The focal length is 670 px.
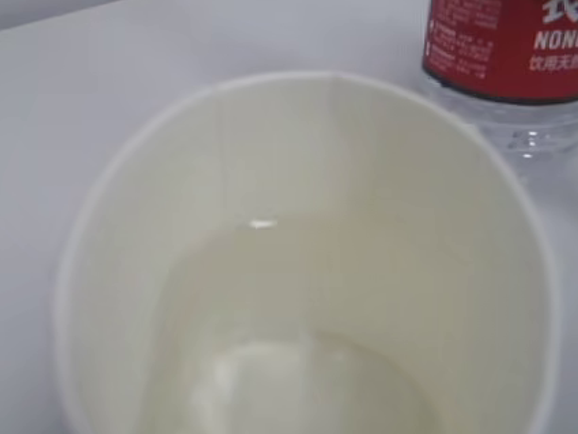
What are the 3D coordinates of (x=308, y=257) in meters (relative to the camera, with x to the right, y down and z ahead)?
(0.004, 0.009, 0.145)

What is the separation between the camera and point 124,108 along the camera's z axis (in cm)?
31.2

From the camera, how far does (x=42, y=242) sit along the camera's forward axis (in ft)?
0.761

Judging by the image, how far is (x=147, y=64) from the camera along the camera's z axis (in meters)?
0.351

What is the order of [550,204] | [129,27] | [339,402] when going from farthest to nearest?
[129,27], [550,204], [339,402]

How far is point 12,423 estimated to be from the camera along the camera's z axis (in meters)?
0.173

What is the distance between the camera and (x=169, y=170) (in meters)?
0.113

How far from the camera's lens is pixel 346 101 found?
0.392 feet

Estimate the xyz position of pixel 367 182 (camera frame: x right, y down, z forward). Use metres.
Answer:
(0.015, -0.007, 0.129)

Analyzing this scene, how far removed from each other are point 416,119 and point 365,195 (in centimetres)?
2.1

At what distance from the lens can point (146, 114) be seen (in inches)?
12.10

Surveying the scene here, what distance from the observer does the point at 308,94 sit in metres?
0.119

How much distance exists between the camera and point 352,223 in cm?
13.7

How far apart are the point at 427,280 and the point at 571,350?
92 millimetres

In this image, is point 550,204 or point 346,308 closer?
point 346,308

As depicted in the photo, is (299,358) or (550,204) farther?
(550,204)

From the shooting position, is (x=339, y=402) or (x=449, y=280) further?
(x=339, y=402)

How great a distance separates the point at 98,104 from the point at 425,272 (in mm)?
225

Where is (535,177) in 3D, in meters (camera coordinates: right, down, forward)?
(0.101, -0.016, 0.275)

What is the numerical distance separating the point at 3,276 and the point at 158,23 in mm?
224

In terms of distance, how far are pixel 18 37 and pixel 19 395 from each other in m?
0.252

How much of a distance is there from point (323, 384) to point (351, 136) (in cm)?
6.6

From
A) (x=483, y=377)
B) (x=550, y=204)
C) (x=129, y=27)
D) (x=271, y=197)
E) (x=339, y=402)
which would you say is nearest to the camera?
(x=483, y=377)
